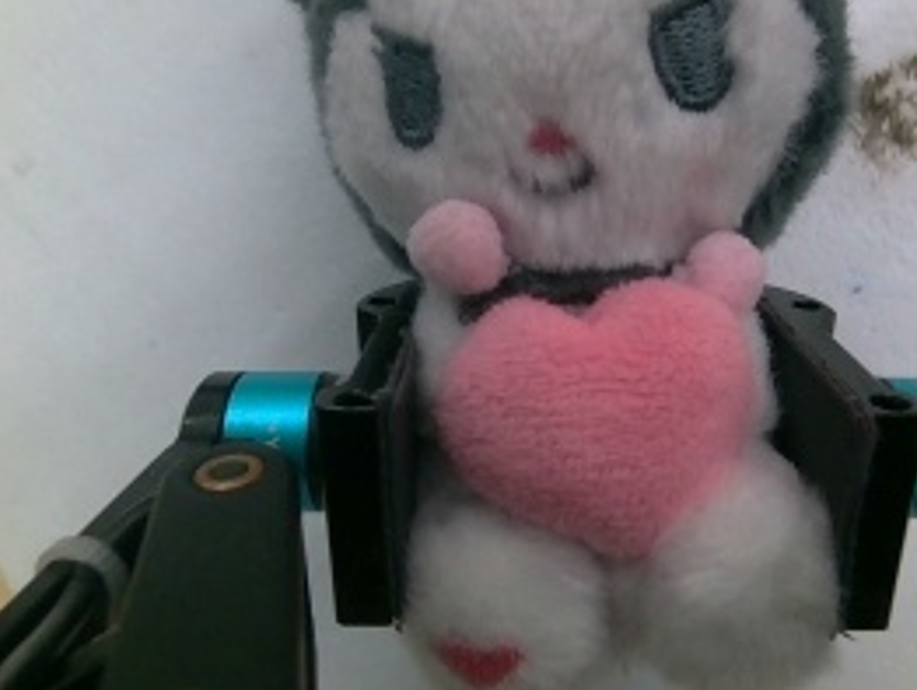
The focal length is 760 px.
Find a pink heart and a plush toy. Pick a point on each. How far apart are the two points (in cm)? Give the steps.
Pink heart: pixel (600, 422), depth ≈ 6.4 cm
Plush toy: pixel (579, 43), depth ≈ 5.9 cm
Offset in the image plane ≈ 3.0 cm
Depth offset = 6.4 - 5.9 = 0.5 cm
Total distance = sqrt(offset in the image plane^2 + depth offset^2) = sqrt(3.0^2 + 0.5^2) = 3.0 cm
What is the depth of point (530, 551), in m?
0.070
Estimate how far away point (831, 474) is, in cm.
7.6
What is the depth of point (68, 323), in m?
0.139
